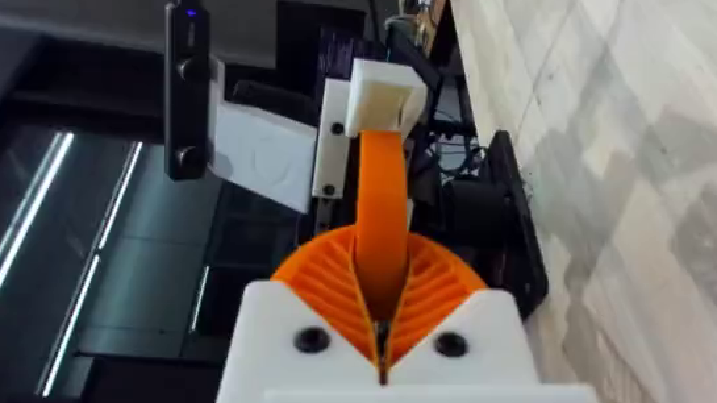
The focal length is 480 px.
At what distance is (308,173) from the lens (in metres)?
0.33

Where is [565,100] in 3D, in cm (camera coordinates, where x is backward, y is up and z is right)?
(-39.2, 8.3, 17.0)

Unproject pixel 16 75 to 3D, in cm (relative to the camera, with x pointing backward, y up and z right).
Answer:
(-298.7, 76.5, -207.8)

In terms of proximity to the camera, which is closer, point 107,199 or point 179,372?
point 179,372

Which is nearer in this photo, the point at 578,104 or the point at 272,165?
the point at 272,165

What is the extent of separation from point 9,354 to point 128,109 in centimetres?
155.4

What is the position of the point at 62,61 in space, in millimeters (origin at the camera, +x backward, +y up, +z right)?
(-3209, 918, -1936)

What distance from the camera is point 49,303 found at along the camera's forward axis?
2.92 meters

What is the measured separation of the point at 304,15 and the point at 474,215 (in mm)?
1689

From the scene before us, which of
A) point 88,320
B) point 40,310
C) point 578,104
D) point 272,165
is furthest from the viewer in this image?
point 88,320

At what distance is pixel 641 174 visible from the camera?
287 mm

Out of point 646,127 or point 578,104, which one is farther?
point 578,104

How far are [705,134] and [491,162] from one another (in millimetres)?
265

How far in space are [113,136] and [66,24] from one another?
736 millimetres

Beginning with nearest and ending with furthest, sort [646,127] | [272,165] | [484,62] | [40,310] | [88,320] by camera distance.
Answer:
1. [646,127]
2. [272,165]
3. [484,62]
4. [40,310]
5. [88,320]

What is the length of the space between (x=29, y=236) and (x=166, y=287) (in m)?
0.90

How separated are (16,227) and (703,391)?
349.3 centimetres

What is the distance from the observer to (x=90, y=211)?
329.9cm

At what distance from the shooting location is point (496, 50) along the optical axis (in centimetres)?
57.1

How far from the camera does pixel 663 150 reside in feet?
0.89

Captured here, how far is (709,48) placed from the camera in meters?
0.25

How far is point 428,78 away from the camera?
0.98 m

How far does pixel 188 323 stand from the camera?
3.41 meters
